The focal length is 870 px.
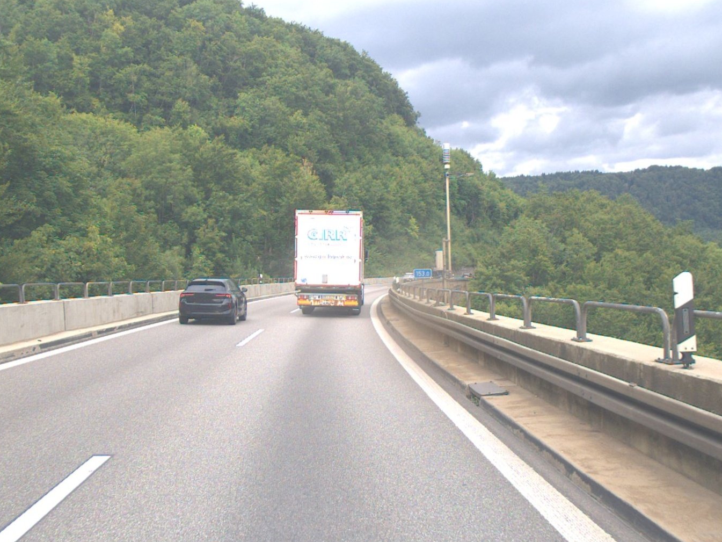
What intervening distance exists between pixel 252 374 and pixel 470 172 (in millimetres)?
8896

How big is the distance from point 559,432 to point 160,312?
23553 millimetres

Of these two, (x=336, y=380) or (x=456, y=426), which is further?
(x=336, y=380)

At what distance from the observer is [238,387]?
12.0 meters

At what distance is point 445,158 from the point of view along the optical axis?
808 inches

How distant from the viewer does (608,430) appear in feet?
26.3

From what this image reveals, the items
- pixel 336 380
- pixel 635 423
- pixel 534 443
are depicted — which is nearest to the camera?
pixel 635 423

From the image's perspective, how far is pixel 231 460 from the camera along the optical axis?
7270 mm

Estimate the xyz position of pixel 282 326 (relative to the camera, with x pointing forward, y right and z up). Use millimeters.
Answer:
(25823, -2338, -1593)

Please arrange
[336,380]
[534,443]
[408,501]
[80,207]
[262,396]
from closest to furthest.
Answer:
[408,501] → [534,443] → [262,396] → [336,380] → [80,207]

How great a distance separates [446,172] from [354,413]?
1155 cm

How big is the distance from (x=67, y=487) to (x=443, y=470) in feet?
9.67

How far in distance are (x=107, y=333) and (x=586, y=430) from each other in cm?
1592

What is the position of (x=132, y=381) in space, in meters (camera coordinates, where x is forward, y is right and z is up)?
(12.46, -3.32, -1.53)

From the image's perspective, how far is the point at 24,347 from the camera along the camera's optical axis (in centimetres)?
1591

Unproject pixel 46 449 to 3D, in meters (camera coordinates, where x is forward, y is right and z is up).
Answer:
(7.60, -2.80, -1.51)

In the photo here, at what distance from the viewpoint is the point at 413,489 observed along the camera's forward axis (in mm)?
6342

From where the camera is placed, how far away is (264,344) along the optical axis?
1934cm

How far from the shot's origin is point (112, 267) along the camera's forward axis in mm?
29820

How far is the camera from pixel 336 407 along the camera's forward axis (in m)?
10.3

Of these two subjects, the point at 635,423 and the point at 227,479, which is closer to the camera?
the point at 227,479

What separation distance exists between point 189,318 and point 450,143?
1009cm

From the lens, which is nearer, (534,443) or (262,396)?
(534,443)
